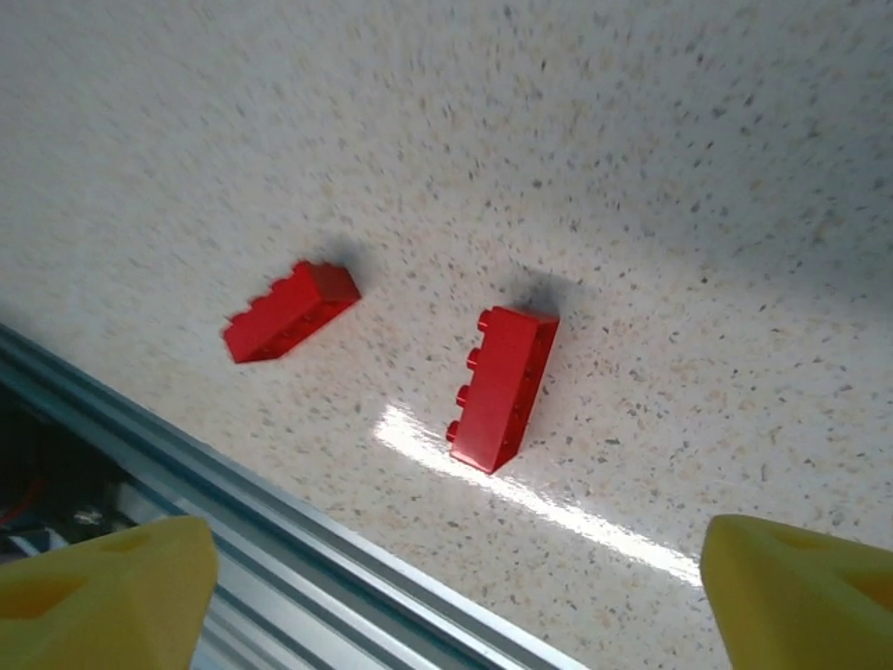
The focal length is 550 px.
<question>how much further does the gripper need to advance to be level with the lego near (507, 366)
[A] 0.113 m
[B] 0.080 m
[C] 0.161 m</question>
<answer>A</answer>
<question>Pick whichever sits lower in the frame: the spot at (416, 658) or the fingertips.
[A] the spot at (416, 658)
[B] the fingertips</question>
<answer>A</answer>
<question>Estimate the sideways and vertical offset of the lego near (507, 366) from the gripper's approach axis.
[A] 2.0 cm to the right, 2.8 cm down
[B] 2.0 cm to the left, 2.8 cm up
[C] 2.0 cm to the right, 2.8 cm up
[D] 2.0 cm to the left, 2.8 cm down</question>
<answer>A</answer>
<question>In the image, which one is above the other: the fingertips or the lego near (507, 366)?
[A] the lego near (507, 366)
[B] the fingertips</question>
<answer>A</answer>
